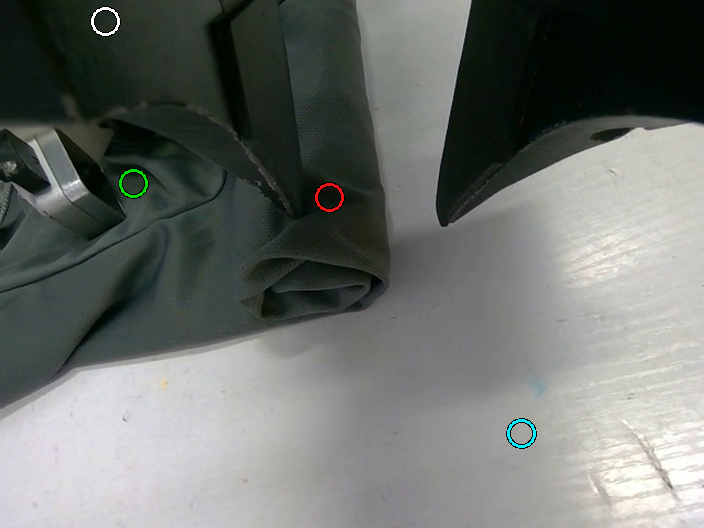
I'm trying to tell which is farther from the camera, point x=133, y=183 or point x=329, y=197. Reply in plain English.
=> Between point x=133, y=183 and point x=329, y=197, the one lying at greater depth is point x=133, y=183.
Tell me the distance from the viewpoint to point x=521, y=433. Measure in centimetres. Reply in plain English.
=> Point x=521, y=433 sits 12.8 centimetres from the camera.
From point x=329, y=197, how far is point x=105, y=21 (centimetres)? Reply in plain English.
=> The direct distance between point x=329, y=197 and point x=105, y=21 works out to 12.0 centimetres.
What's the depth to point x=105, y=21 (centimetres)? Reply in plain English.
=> The camera is separated from point x=105, y=21 by 3.8 centimetres.
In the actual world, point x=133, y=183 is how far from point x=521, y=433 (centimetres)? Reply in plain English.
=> Measured point to point, point x=133, y=183 and point x=521, y=433 are 21.6 centimetres apart.
